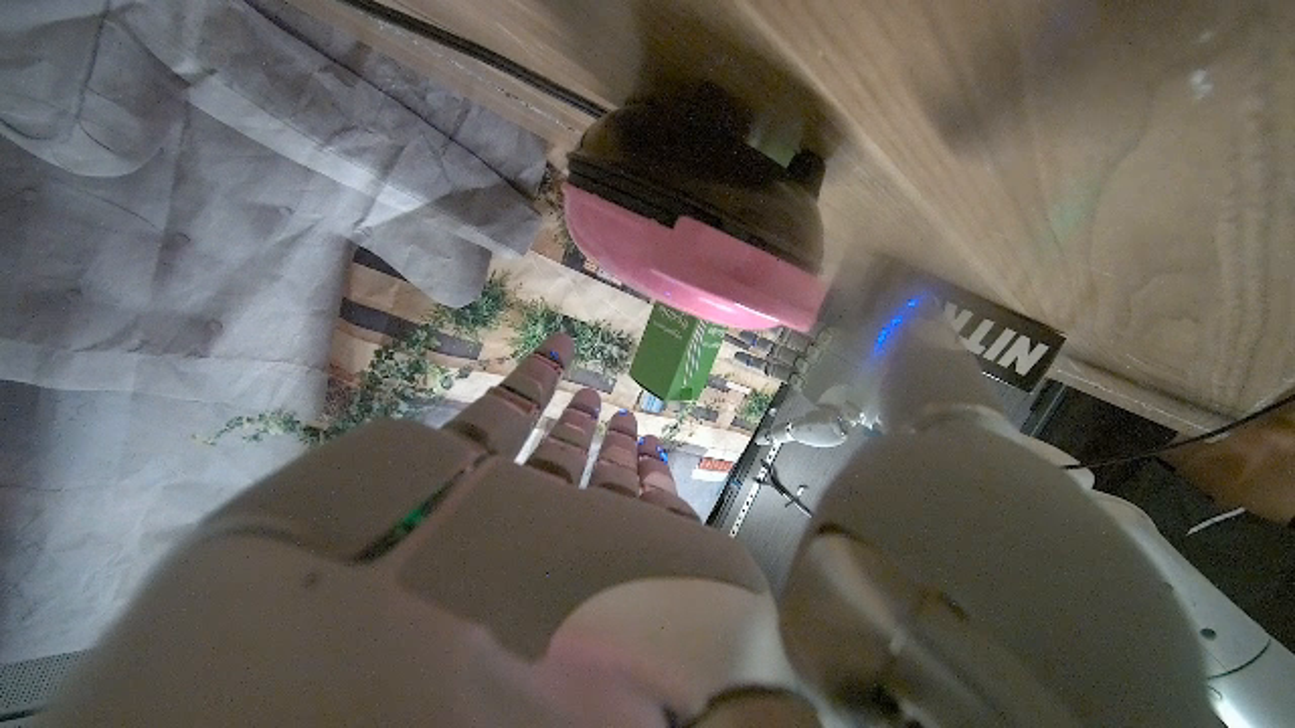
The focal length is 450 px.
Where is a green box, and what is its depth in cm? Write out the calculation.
Pixel: (680, 342)
Edges: (639, 343), (709, 369)
Apparent size = sqrt((709 - 639)^2 + (369 - 343)^2) = 75 px
True size: about 8.5 cm
Depth = focal length * true size / apparent size = 450 * 8.5 / 75 = 51.0 cm
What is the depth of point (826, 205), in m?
0.256
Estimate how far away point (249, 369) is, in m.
0.607
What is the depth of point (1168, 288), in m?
0.150
